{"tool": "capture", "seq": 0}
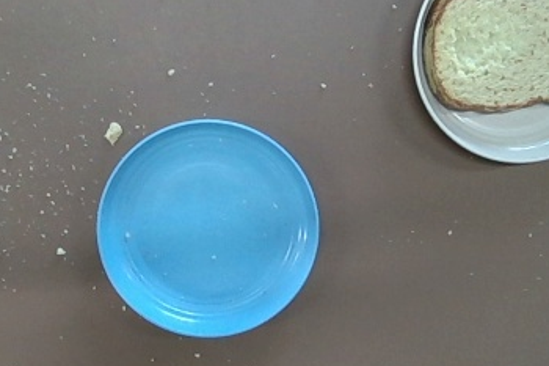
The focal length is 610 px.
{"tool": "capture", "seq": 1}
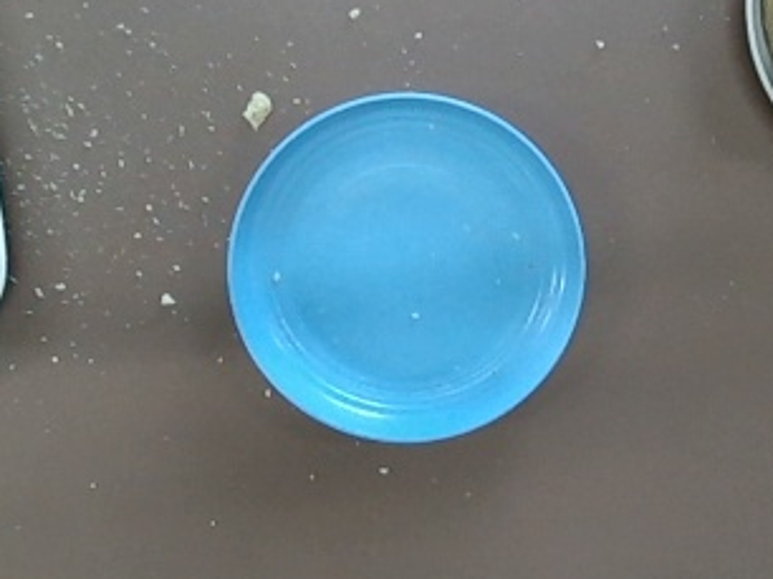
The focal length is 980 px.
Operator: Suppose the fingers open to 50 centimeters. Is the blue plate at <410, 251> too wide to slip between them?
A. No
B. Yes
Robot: A
